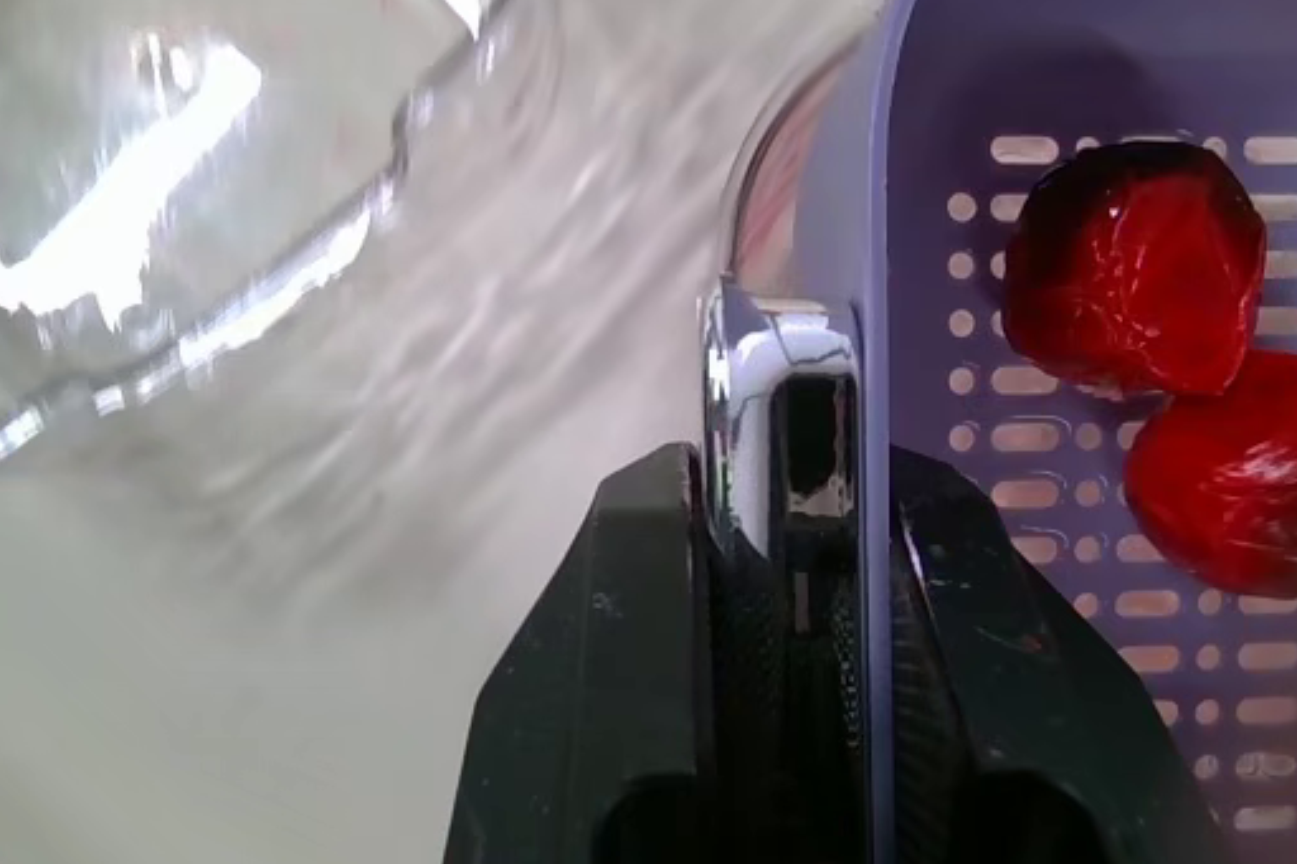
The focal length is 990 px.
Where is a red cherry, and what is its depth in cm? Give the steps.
Location: (1151, 287)
Opposite edges: (1006, 261), (1262, 272)
Span in pixels = √((1262 - 1006)² + (272 - 261)²) = 256 px
Actual span ≈ 3.0 cm
Distance from the camera = focal length · actual span / span in pixels = 990 · 3.0 / 256 = 11.6 cm
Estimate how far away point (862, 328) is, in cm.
7.1
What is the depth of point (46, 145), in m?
0.210
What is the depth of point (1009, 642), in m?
0.062
